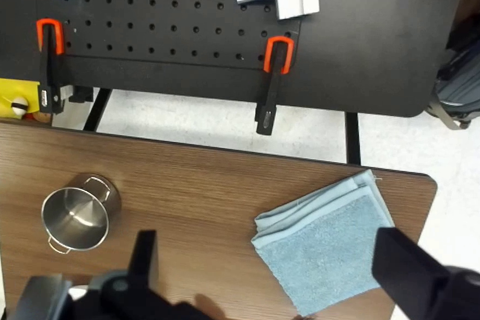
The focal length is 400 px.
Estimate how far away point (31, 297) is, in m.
0.10
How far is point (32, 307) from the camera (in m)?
0.10
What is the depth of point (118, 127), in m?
1.29
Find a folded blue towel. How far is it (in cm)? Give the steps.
Location: (323, 246)
Edges: (270, 270), (392, 220)
Span in pixels = sqrt((392 - 270)^2 + (270 - 220)^2) = 132 px
True span ≈ 17.4 cm
Distance from the camera = focal length * true span / span in pixels = 400 * 17.4 / 132 = 52.7 cm
